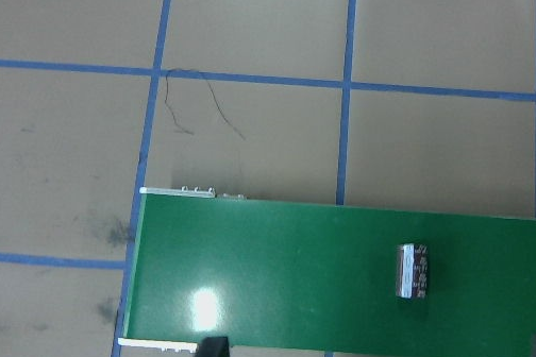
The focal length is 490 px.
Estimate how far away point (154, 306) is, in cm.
50.1
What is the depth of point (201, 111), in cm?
61.3
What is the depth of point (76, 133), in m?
0.60
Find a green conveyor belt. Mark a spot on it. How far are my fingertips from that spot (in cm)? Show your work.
Where the fingertips would meet: pixel (375, 346), depth ≈ 16.0 cm
Green conveyor belt: pixel (282, 274), depth ≈ 50.8 cm
Forward = object depth - fingertip depth = 50.8 - 16.0 = 34.8 cm
Right of the fingertips ≈ -7.1 cm
Down from the fingertips ≈ 5.3 cm
Straight-line distance = sqrt(forward^2 + right^2 + down^2) = sqrt(34.8^2 + (-7.1)^2 + 5.3^2) = 35.9 cm
